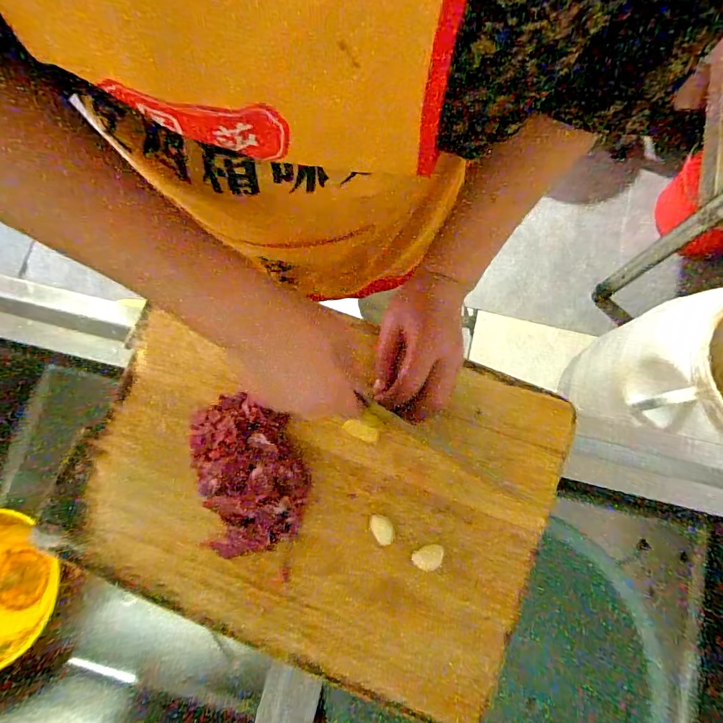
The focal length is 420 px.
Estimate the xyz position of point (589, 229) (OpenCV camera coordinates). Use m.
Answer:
(0.707, -0.409, 1.296)

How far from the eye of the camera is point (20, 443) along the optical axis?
646mm

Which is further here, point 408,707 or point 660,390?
point 660,390

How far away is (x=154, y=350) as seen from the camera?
1.429 feet

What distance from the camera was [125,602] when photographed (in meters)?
0.616

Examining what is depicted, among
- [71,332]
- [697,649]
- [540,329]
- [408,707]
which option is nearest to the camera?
[408,707]

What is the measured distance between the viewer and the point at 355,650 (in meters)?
0.366

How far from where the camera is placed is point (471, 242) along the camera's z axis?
1.222 ft

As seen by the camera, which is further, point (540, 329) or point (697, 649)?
point (540, 329)

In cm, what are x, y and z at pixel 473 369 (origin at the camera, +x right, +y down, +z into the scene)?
(11.2, 0.8, 41.7)

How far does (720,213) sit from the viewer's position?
2.615 ft

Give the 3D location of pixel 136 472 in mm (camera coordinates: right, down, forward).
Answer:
(-216, 107, 409)

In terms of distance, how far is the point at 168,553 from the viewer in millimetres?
394

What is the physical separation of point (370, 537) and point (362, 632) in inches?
3.14

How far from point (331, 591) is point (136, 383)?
27.8 cm

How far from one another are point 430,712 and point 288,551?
180 millimetres

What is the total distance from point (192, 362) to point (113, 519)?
163 millimetres

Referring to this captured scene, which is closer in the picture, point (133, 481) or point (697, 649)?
point (133, 481)

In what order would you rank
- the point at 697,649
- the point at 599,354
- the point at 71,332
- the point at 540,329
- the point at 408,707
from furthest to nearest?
1. the point at 540,329
2. the point at 599,354
3. the point at 71,332
4. the point at 697,649
5. the point at 408,707

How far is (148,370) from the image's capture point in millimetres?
432

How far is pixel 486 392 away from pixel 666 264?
3.181 feet

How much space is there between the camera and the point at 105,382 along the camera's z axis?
0.754 m

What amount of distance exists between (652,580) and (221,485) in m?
0.667
